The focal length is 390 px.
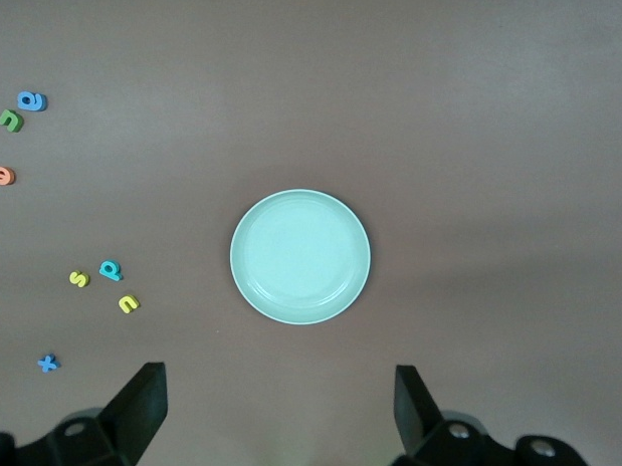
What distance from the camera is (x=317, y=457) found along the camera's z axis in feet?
2.10

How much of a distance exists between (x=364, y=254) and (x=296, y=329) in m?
0.16

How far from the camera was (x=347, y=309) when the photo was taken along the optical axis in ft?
1.93

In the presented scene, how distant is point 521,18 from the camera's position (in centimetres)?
50.3

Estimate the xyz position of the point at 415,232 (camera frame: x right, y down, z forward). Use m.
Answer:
(0.151, -0.001, 0.563)

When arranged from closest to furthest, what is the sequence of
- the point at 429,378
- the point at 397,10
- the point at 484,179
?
the point at 397,10 < the point at 484,179 < the point at 429,378

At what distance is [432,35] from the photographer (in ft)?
1.67

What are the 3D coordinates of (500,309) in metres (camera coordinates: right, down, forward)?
(0.286, 0.116, 0.583)

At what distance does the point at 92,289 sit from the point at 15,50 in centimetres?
34.8

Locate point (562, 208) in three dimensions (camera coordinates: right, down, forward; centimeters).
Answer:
(35.9, -3.5, 55.2)

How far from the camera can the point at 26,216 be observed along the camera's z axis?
1.868ft

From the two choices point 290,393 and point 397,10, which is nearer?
point 397,10

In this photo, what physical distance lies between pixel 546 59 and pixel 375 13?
236mm

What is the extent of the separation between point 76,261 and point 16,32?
323 millimetres

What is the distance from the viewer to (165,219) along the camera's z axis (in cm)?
56.7

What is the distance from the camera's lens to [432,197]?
0.55m

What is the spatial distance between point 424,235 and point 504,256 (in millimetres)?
123

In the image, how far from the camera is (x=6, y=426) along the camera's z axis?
0.64 m

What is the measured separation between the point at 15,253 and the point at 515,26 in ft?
2.56

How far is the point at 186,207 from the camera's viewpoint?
0.56 metres

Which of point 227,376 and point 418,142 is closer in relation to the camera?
point 418,142

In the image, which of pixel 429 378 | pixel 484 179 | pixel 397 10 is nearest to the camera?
pixel 397 10

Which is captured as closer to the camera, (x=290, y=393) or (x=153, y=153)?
(x=153, y=153)
